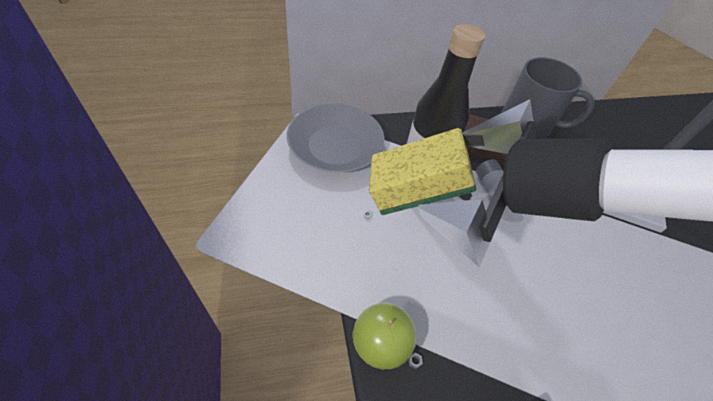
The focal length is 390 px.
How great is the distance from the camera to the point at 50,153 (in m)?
0.447

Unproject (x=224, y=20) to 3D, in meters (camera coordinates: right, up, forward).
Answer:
(-0.849, 1.162, 2.488)

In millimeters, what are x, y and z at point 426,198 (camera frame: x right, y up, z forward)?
(63, 2, 352)

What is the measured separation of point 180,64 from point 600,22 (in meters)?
2.046

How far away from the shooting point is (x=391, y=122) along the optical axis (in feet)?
2.051

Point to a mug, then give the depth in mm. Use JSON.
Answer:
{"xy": [547, 98], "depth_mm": 552}

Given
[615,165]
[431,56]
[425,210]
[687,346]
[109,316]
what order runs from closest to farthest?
[615,165]
[425,210]
[687,346]
[109,316]
[431,56]

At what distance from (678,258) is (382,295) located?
1.321 ft

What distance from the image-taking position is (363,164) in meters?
0.535

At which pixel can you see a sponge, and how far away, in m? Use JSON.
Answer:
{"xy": [421, 173], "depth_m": 0.337}

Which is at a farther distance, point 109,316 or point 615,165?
point 109,316

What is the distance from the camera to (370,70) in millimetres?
888

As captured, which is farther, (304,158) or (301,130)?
(301,130)

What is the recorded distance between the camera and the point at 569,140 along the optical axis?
27.5cm

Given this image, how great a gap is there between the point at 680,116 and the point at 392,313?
2.282ft

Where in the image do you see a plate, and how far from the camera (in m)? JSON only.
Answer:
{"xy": [335, 138], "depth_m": 0.586}

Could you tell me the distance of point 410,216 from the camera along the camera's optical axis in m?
0.515

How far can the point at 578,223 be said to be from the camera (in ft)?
1.747

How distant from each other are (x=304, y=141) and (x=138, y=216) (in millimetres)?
357

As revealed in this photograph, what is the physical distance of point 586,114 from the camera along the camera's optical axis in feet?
1.931
